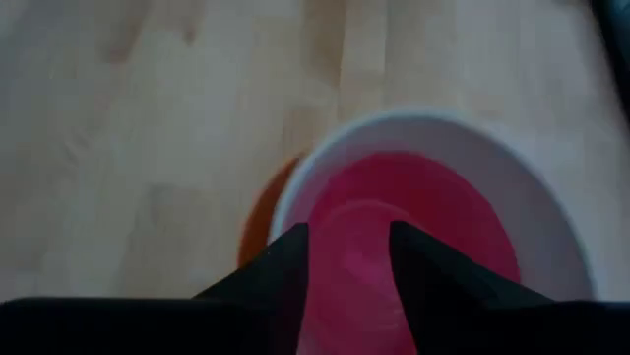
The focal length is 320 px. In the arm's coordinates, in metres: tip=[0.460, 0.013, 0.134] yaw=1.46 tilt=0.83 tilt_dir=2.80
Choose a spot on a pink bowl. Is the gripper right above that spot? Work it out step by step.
Pink bowl: at (413, 211)
Where the gripper would land: (288, 283)
Offset right in the picture ≈ 0.066 m
Offset up in the picture ≈ 0.037 m
Picture right, in the arm's axes = (cos(yaw), sin(yaw)) = (cos(1.46), sin(1.46)) = (0.111, 0.994)
Picture up, in the arm's axes = (-sin(yaw), cos(yaw)) = (-0.994, 0.111)
Move = offset right × picture right + offset up × picture up = 0.066 × (0.111, 0.994) + 0.037 × (-0.994, 0.111) = (-0.029, 0.070) m
New position = tip + move = (0.460, 0.013) + (-0.029, 0.070) = (0.431, 0.083) m
Length of the move = √((-0.029)² + 0.070²) = 0.076 m
Lined up (within 0.02 m)? 0.076 ≥ 0.02, so no
